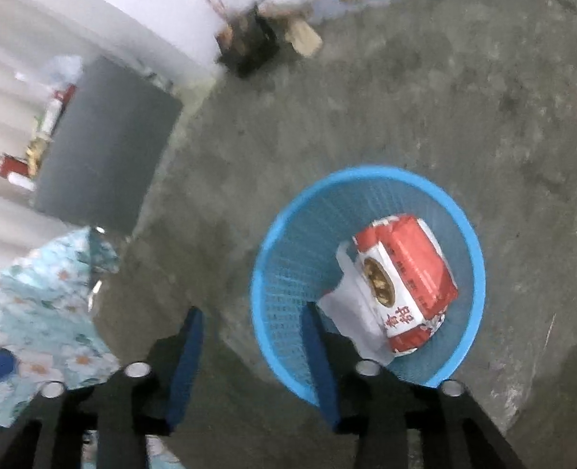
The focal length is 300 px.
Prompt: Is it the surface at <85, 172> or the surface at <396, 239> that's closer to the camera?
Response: the surface at <396, 239>

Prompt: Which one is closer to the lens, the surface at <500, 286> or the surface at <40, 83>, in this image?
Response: the surface at <500, 286>

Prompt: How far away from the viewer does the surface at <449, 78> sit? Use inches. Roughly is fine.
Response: ~19 inches

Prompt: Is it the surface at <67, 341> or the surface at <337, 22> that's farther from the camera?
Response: the surface at <337, 22>

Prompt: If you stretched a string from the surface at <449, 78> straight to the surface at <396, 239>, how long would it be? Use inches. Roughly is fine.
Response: ~17 inches

